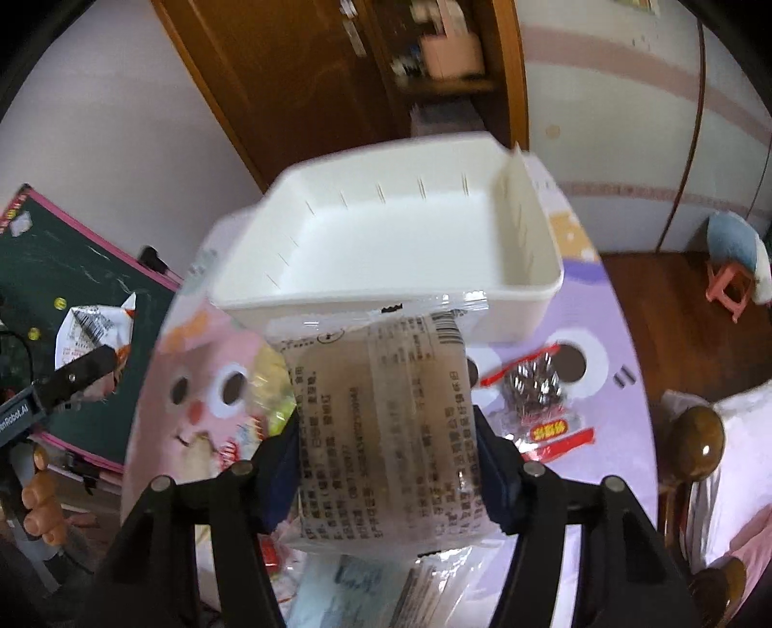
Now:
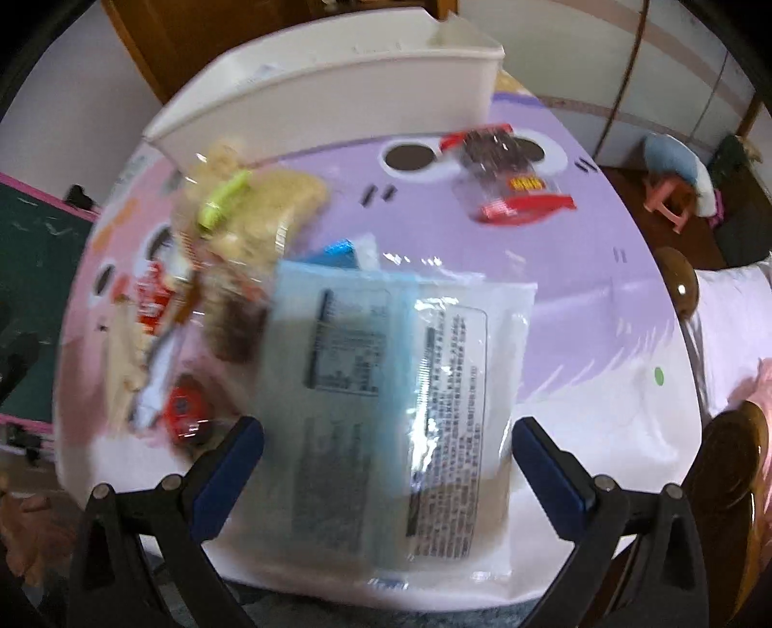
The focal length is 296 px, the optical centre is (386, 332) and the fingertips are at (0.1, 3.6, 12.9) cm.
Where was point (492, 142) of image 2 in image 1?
[529, 385]
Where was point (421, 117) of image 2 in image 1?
[476, 330]
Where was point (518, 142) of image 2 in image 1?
[559, 365]
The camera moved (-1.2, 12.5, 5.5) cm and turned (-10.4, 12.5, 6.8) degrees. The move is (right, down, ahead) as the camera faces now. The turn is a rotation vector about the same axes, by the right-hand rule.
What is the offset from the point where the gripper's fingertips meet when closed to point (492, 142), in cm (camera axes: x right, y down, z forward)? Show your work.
Same point in image 1: (529, 385)
Lens distortion: too large to triangulate
Estimated depth ≈ 17.4 cm
Right of the camera ≈ 7.7 cm
Down from the camera ≈ -14.0 cm
From the fingertips = (right, down, depth) - fingertips = (7.7, -14.0, 17.4) - (0.1, 3.6, 12.9) = (7.6, -17.6, 4.5) cm
Would closing now pinch that exact spot? no
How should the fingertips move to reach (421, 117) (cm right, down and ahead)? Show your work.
Same point in image 1: (476, 330)
Lens distortion: too large to triangulate
Estimated depth ≈ 19.1 cm
Right of the camera ≈ 2.8 cm
Down from the camera ≈ -17.4 cm
From the fingertips = (right, down, depth) - fingertips = (2.8, -17.4, 19.1) - (0.1, 3.6, 12.9) = (2.7, -21.0, 6.2) cm
Would closing now pinch that exact spot? no
